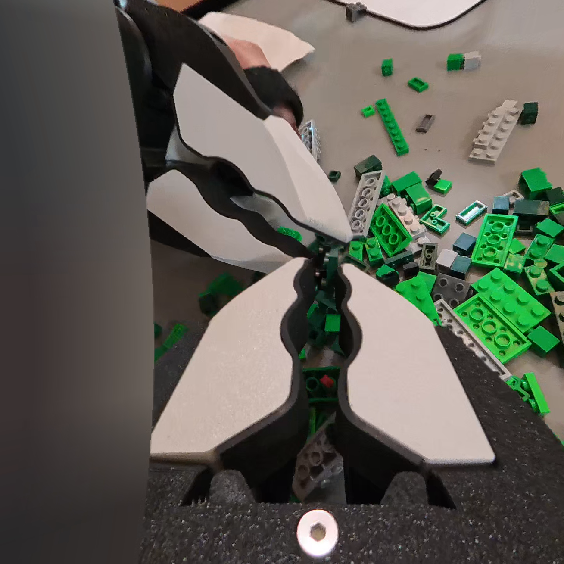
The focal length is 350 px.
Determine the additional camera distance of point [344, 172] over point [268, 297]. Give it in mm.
139 mm
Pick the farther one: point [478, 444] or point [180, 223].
point [180, 223]
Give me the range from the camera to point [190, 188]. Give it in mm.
159 mm
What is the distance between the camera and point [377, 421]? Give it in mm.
67 mm
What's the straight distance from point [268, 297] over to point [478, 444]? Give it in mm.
66 mm
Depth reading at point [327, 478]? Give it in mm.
141 mm
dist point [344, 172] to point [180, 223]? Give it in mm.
130 mm
